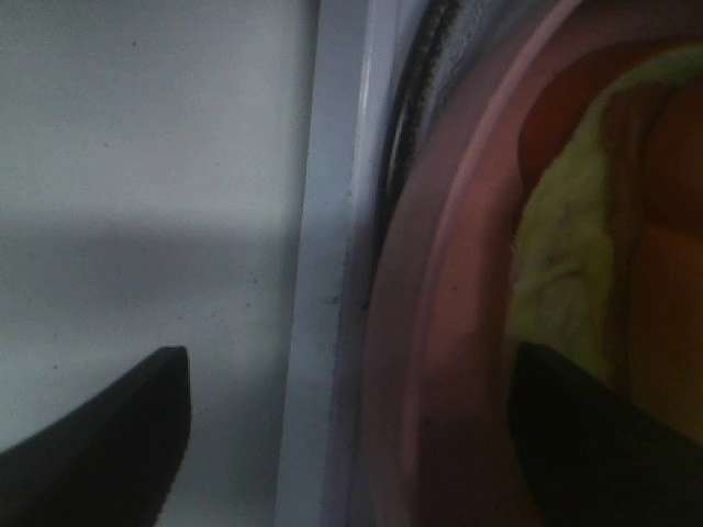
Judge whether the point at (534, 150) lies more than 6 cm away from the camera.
Yes.
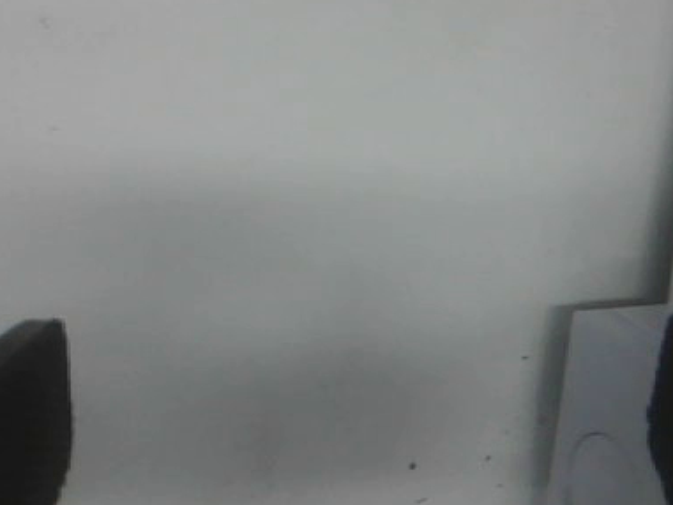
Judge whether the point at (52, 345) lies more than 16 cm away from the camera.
No.
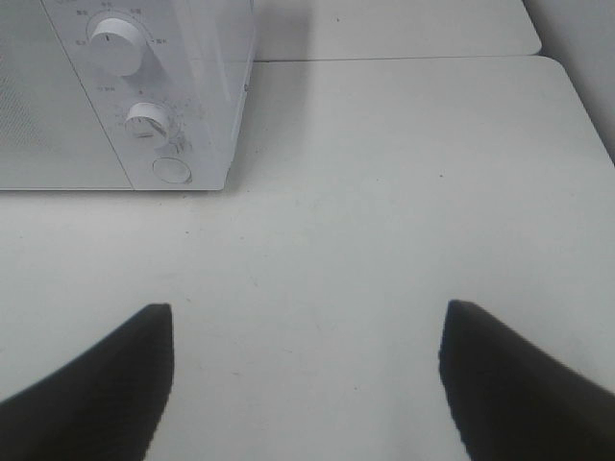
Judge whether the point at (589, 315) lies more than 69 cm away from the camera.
No.
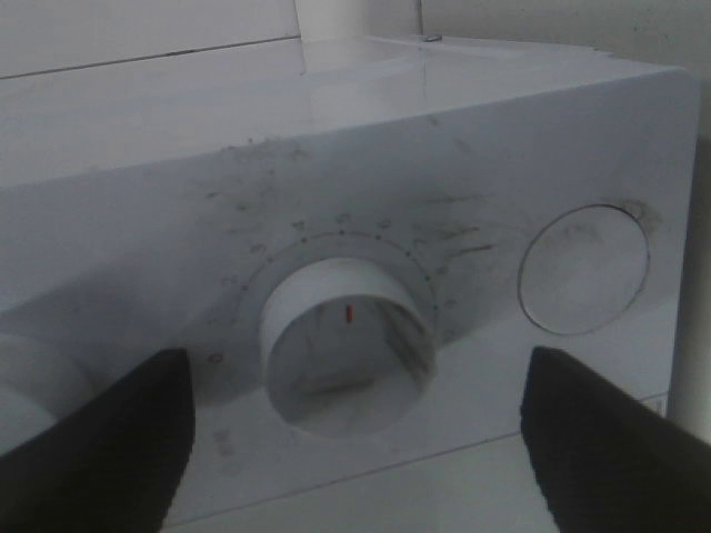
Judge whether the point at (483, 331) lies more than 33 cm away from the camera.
No.
